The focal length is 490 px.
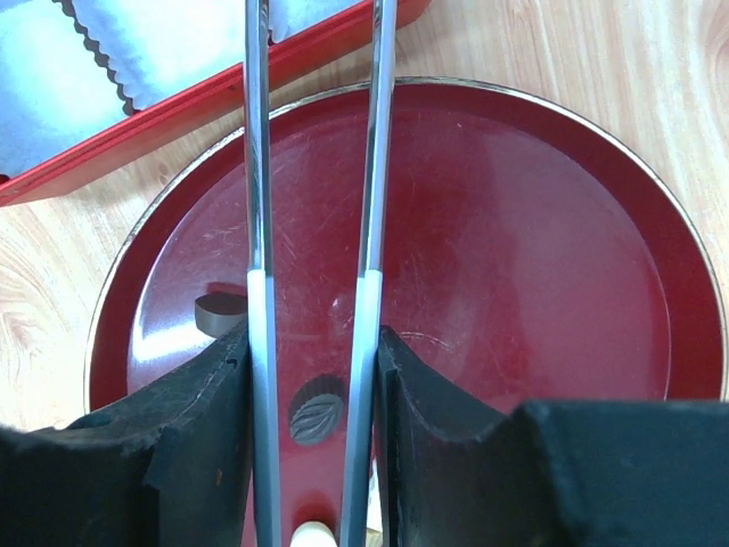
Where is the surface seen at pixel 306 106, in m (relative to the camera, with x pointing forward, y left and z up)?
(0.195, 0.023, 0.067)

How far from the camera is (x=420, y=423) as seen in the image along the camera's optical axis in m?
0.07

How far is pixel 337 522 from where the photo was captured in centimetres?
26.6

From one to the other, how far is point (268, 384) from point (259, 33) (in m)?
0.09

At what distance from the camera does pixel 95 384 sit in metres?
0.22

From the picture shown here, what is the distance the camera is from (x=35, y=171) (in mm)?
153

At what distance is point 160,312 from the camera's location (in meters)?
0.23

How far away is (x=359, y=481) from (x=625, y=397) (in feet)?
0.67

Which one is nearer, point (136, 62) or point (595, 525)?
point (595, 525)

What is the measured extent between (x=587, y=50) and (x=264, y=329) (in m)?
0.20

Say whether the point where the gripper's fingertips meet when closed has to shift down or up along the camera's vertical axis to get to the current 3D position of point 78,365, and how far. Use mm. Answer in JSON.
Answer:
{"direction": "down", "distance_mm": 29}

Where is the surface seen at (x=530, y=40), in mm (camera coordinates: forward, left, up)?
(221, -74, 104)

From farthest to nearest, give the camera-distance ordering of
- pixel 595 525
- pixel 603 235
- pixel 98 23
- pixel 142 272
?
1. pixel 603 235
2. pixel 142 272
3. pixel 98 23
4. pixel 595 525

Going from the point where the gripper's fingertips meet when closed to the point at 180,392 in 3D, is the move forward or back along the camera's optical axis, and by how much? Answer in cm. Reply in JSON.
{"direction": "back", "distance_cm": 5.9}

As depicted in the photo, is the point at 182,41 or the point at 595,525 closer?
the point at 595,525

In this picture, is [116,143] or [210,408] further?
[116,143]

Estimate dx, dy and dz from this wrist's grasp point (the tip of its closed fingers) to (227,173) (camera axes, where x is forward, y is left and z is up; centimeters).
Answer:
(6.8, 4.7, 6.2)

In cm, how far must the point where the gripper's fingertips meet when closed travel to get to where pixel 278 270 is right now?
8.9

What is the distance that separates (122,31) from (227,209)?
84mm

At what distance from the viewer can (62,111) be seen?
0.20 m

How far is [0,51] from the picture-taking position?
192mm

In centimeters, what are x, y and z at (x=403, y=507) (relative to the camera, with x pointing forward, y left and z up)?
(8.0, -0.6, -3.8)

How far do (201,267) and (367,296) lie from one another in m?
0.13

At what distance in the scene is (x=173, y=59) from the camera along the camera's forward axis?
7.92 inches

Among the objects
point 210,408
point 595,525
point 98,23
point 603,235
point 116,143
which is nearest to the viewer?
point 595,525

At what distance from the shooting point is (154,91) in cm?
20.1

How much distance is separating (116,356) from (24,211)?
8.0 cm
